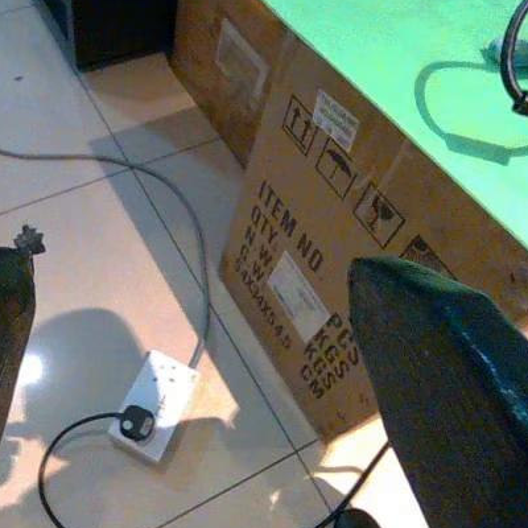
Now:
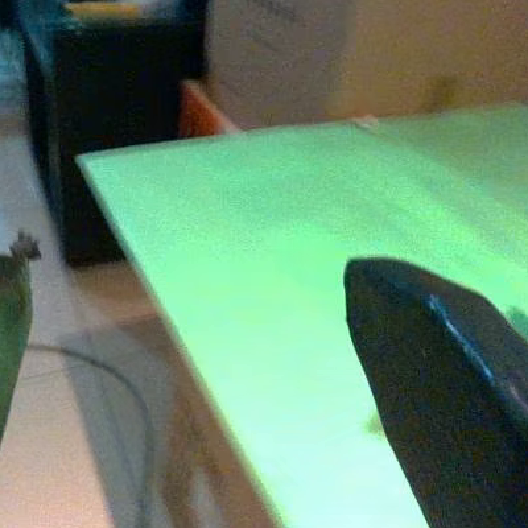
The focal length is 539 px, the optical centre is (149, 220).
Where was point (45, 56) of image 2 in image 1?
out of view
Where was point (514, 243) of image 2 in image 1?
out of view
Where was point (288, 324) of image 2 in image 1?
[500, 105]
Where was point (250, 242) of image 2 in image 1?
[422, 18]
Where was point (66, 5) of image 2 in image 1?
out of view
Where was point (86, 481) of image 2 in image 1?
[150, 277]
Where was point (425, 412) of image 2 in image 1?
on the gripper
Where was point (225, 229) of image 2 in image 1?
[388, 5]
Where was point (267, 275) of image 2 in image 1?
[456, 54]
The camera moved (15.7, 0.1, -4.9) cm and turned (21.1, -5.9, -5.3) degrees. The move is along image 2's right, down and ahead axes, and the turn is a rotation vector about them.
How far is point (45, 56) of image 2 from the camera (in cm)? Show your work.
Match in image 1: out of view, so can't triangulate
Estimated depth ≈ 91.3 cm
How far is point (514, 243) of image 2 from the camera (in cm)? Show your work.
Match in image 1: out of view, so can't triangulate
Estimated depth ≈ 44.3 cm
